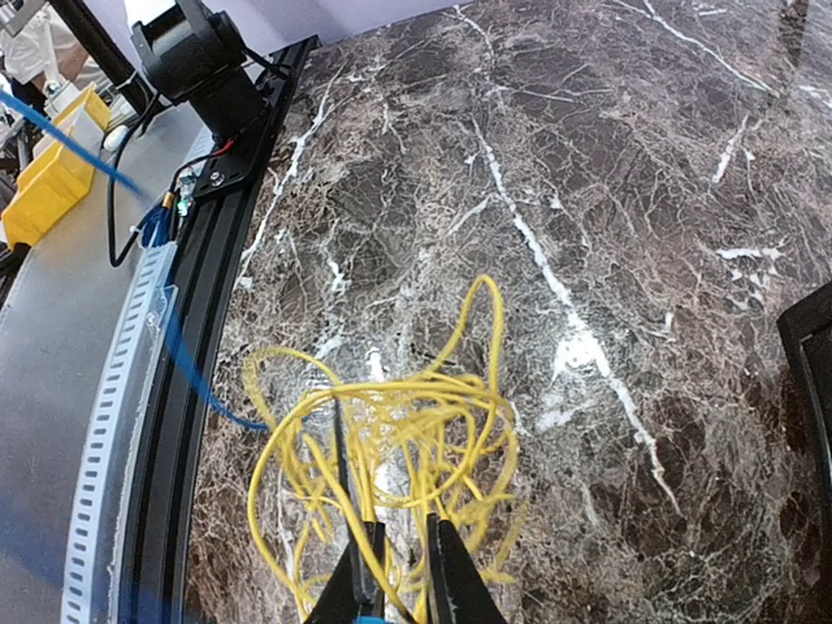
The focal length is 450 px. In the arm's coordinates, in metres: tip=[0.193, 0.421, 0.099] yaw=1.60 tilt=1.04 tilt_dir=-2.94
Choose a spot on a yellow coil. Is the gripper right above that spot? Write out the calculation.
Yellow coil: at (397, 421)
Spot straight below the gripper: (469, 550)
Error right in the picture ≈ -0.027 m
Error up in the picture ≈ 0.057 m
Picture right, in the arm's axes = (cos(yaw), sin(yaw)) = (cos(1.60), sin(1.60)) = (-0.029, 1.000)
Picture up, in the arm's axes = (-sin(yaw), cos(yaw)) = (-1.000, -0.029)
Move = error right × picture right + error up × picture up = -0.027 × (-0.029, 1.000) + 0.057 × (-1.000, -0.029) = (-0.056, -0.029) m
Goal = tip + move = (0.193, 0.421) + (-0.056, -0.029) = (0.137, 0.392) m
Length of the move = √((-0.056)² + (-0.029)²) = 0.063 m
Lined up (within 0.02 m)? 0.063 ≥ 0.02, so no
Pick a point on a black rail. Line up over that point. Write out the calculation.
Black rail: at (154, 559)
Spot straight below the gripper: (469, 550)
Error right in the picture ≈ -0.183 m
Error up in the picture ≈ -0.017 m
Picture right, in the arm's axes = (cos(yaw), sin(yaw)) = (cos(1.60), sin(1.60)) = (-0.029, 1.000)
Picture up, in the arm's axes = (-sin(yaw), cos(yaw)) = (-1.000, -0.029)
Move = error right × picture right + error up × picture up = -0.183 × (-0.029, 1.000) + (-0.017) × (-1.000, -0.029) = (0.022, -0.183) m
Goal = tip + move = (0.193, 0.421) + (0.022, -0.183) = (0.215, 0.238) m
Length of the move = √(0.022² + (-0.183)²) = 0.184 m
Already lined up (within 0.02 m)? 0.184 ≥ 0.02, so no
